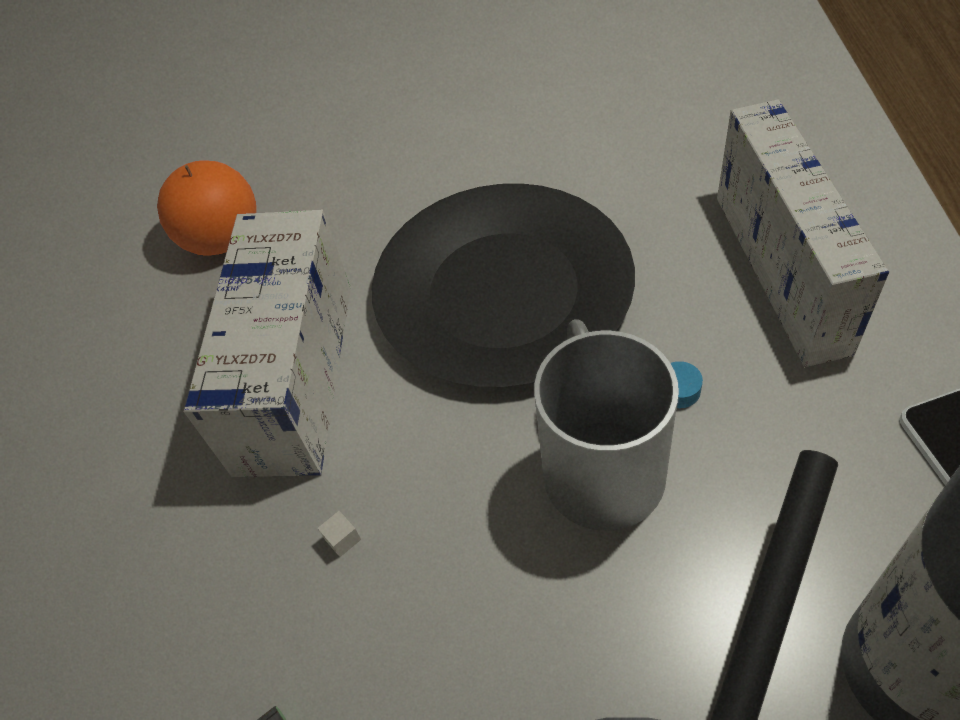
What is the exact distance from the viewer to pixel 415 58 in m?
0.879

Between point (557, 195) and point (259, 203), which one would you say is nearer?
point (557, 195)

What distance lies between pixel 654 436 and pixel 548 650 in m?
0.151

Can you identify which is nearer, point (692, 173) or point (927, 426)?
point (927, 426)

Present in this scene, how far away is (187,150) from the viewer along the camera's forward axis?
2.741 feet

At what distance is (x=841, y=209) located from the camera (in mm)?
580

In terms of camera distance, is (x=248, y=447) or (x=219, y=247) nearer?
(x=248, y=447)

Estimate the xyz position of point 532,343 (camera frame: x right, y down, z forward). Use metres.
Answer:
(0.039, -0.012, 0.654)

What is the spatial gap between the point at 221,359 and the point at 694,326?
341mm

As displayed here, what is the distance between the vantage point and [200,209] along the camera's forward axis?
0.694 meters

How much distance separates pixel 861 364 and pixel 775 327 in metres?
0.064

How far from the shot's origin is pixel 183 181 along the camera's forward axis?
69.9cm

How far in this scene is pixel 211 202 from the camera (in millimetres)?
695

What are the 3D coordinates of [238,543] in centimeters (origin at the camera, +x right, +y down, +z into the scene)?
(-16.4, 12.5, 59.1)

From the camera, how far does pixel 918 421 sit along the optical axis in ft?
1.897

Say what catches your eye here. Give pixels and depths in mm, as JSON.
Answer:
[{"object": "plate", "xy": [499, 281], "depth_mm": 693}, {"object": "mug", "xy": [605, 410], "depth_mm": 595}]

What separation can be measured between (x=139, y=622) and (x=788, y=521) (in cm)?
41.0

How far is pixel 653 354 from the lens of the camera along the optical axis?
1.693 ft
